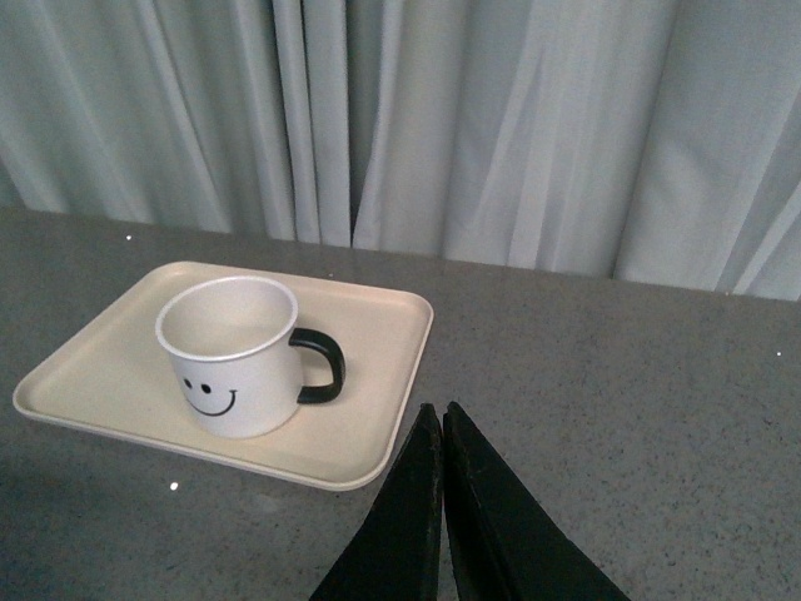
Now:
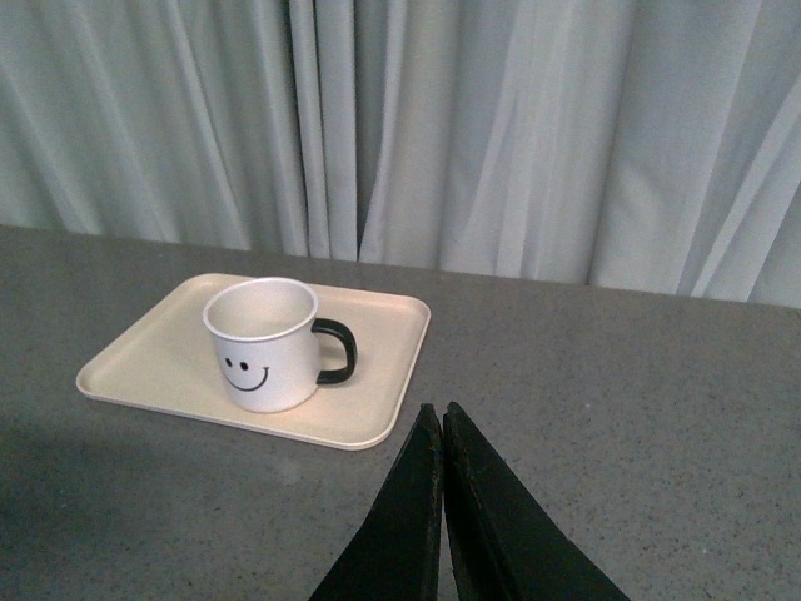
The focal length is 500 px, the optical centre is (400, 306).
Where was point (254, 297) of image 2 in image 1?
[223, 299]
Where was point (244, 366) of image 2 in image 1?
[207, 388]
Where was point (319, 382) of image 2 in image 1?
[301, 401]
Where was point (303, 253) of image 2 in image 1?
[289, 237]
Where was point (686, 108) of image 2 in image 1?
[750, 70]
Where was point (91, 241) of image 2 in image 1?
[53, 220]
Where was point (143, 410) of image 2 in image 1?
[92, 432]
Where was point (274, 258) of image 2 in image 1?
[257, 242]
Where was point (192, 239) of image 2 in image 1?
[165, 219]
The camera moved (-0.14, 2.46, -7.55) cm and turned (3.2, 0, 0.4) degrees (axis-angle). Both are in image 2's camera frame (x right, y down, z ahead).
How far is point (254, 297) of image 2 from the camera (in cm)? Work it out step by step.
Same point in image 1: (223, 299)
Lens distortion: small
Without the rotation = (223, 299) rotated by (-3.2, 0, -0.4) degrees = (223, 328)
Disparity in x = 223 - 254 = -31 px
Pixels from centre = 223 - 400 = -177 px
Depth = (focal length * move right - pixels from centre * move ahead) / disparity = (500 * (-0.14) - (-177) * (-7.55)) / (-31) = (-70 - 1336.35) / (-31) = -1406.35 / (-31) = 45.4 cm
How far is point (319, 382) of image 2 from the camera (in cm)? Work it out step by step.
Same point in image 1: (301, 401)
Lens distortion: small
Without the rotation = (301, 401) rotated by (-3.2, 0, -0.4) degrees = (301, 431)
Disparity in y = 431 - 382 = 49 px
Pixels from centre = 431 - 306 = 125 px
Depth = (focal length * move down - pixels from centre * move ahead) / disparity = (500 * 2.46 - 125 * (-7.55)) / 49 = (1230 - (-943.75)) / 49 = 2173.75 / 49 = 44.4 cm
